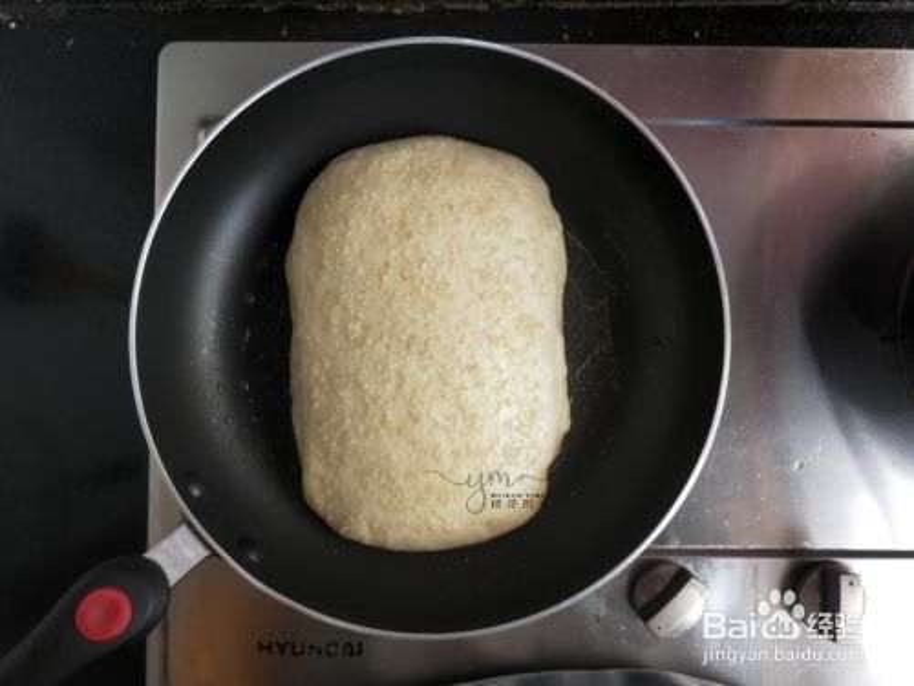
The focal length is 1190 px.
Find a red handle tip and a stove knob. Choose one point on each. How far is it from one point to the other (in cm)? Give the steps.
Red handle tip: at (103, 613), depth ≈ 52.4 cm
Stove knob: at (668, 599), depth ≈ 61.1 cm
Gap across the image ≈ 26.4 cm
Depth gap = 61.1 - 52.4 = 8.7 cm
Straight-line distance = √(gap across the image² + depth gap²) = √(26.4² + 8.7²) = 27.8 cm
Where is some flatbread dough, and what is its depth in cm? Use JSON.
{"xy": [428, 344], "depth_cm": 58.4}
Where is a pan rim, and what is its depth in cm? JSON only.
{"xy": [425, 42], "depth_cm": 58.5}
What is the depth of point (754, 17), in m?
0.673
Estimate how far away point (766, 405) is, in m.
0.637
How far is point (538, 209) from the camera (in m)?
0.610
